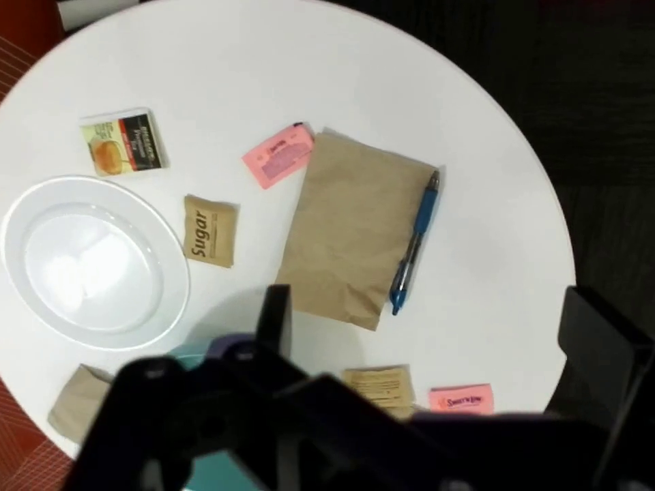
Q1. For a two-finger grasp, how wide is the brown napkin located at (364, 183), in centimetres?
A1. 10.0 centimetres

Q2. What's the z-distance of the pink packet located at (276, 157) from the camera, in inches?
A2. 16.5 inches

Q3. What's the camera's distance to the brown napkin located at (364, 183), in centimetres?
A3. 42.1 centimetres

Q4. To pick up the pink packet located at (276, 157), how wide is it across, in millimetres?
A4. 34 millimetres

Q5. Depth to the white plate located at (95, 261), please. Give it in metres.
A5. 0.474 metres

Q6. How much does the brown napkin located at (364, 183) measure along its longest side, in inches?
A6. 6.1 inches

